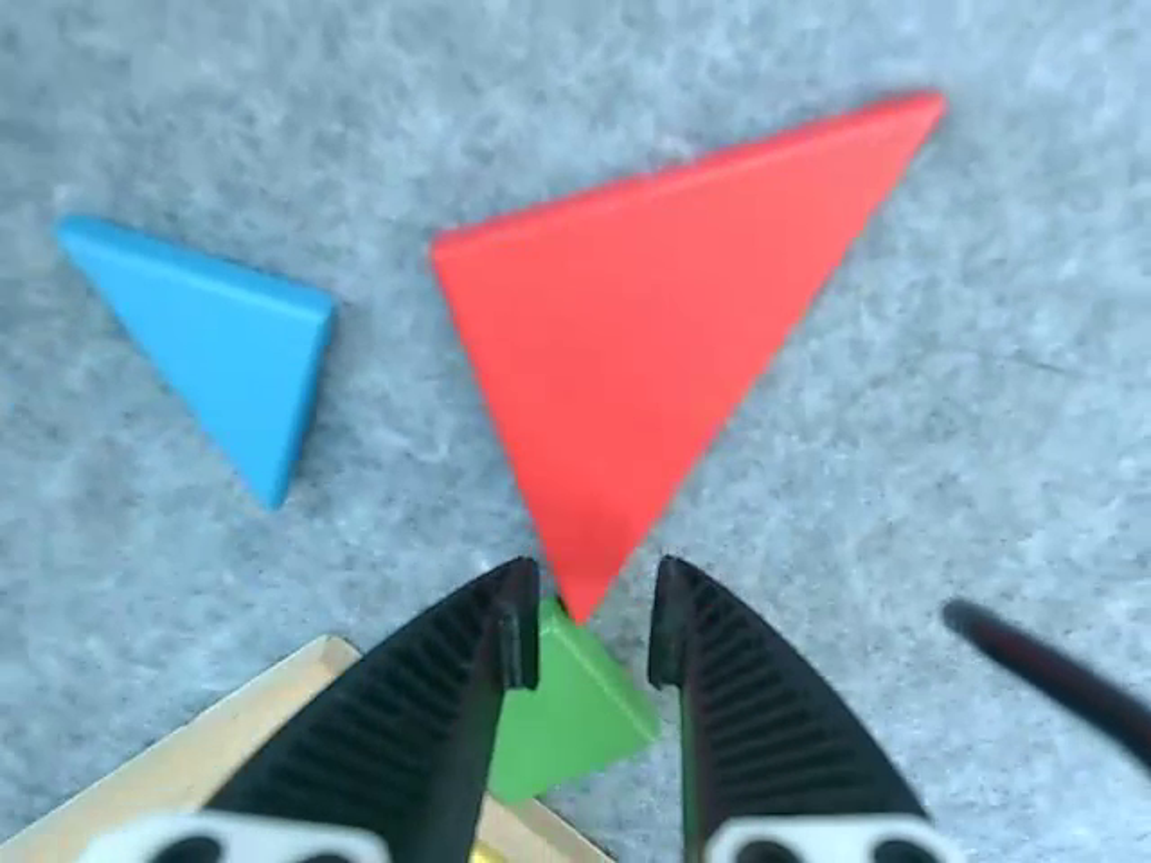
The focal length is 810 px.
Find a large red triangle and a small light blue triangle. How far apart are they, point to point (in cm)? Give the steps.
Large red triangle: at (655, 306), depth ≈ 11.0 cm
Small light blue triangle: at (216, 344), depth ≈ 10.8 cm
Difference in the image plane ≈ 5.9 cm
Depth difference = 11.0 - 10.8 = 0.2 cm
Distance = √(difference in the image plane² + depth difference²) = √(5.9² + 0.2²) = 5.9 cm
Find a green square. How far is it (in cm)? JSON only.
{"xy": [567, 703], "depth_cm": 14.4}
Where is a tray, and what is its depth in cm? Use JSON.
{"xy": [216, 745], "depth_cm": 14.4}
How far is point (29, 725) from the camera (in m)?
0.153
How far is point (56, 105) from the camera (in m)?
0.102
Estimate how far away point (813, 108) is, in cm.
10.7
